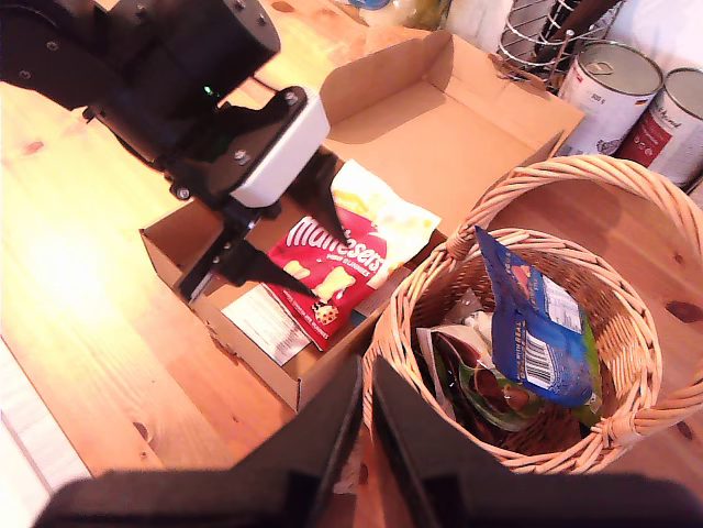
### Along the camera's depth axis, how much farther is the paper slip near 267,323 than point 156,26?
22.9 centimetres.

### Along the camera's depth axis, how much farther is point 634,274 than the green-and-white bag near 478,378?
18.0 centimetres.

### Along the camera's depth axis, how much farther is point 580,230 than point 143,454?
19.4 centimetres.

### Along the camera's depth axis, how much farther is point 524,56 than point 28,319?
18.1 centimetres.

### How much distance separates the camera from point 219,375?
43.3 centimetres.

### Distance between the paper slip near 267,323 and point 524,56 please
45.7 centimetres.

